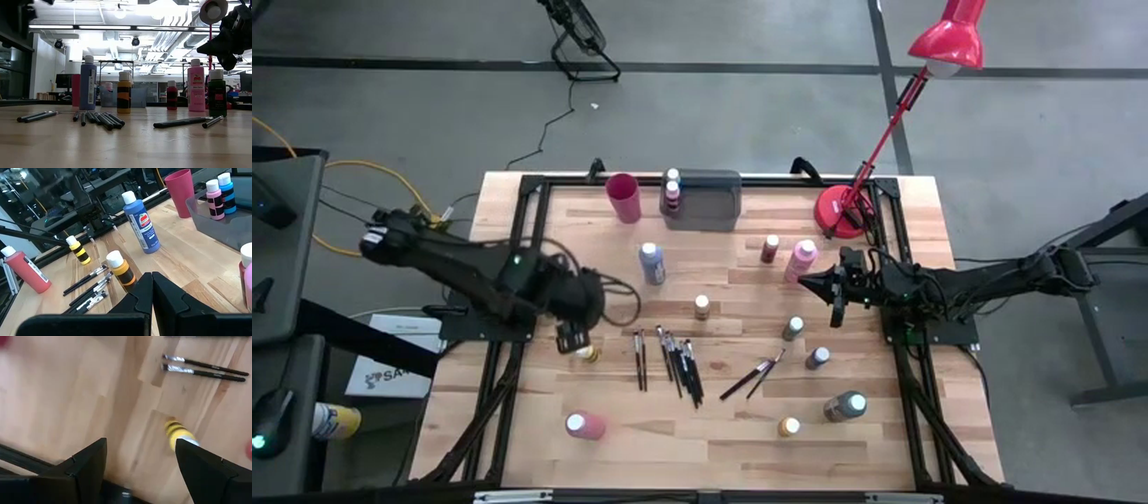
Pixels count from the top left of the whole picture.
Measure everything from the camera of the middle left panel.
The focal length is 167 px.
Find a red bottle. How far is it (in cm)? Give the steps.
Pixel: (26, 269)
Opposite edges: (5, 247), (45, 290)
Apparent size = sqrt((45 - 5)^2 + (290 - 247)^2) = 59 px
True size: about 16.6 cm
Depth = focal length * true size / apparent size = 167 * 16.6 / 59 = 47.0 cm
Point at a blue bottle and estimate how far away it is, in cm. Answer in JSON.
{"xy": [141, 222], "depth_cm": 40.1}
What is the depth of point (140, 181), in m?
3.08
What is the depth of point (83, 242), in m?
0.71
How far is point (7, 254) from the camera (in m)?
0.45
